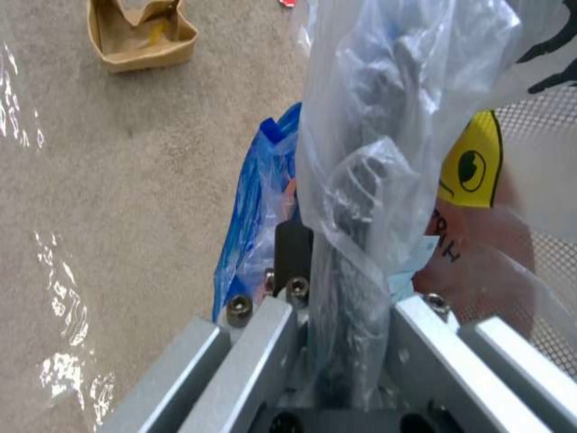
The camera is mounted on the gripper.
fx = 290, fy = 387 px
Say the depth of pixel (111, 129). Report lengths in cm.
43.6 cm.
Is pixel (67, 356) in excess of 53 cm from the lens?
No.
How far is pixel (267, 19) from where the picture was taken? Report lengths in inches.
22.9 in.
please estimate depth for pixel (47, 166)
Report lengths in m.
0.395 m.
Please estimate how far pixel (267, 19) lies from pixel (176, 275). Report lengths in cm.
40.7 cm.
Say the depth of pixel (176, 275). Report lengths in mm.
429 mm.
